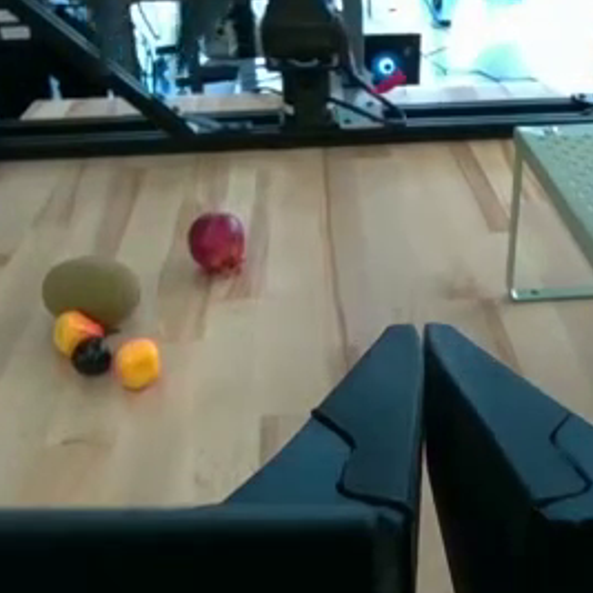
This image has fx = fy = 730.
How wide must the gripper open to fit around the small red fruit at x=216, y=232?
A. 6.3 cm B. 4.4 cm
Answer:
B
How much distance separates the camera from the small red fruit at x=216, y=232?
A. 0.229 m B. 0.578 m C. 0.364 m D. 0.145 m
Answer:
B
